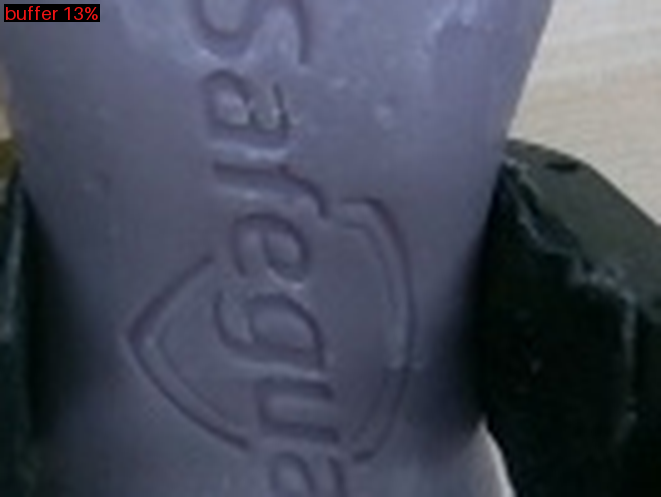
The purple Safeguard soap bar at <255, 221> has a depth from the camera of 7.8 centimeters.
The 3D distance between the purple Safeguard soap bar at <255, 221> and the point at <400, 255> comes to 1.2 centimeters.
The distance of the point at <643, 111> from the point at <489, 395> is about 13.4 centimeters.
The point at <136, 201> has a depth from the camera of 7.7 centimeters.
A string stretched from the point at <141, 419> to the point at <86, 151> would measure 2.1 centimeters.
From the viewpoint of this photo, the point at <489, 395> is 9.5 centimeters away.
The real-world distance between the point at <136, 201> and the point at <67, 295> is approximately 1.1 centimeters.
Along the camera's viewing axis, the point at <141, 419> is 8.3 centimeters out.
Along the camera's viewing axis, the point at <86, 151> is 7.7 centimeters out.
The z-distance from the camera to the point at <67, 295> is 8.3 centimeters.
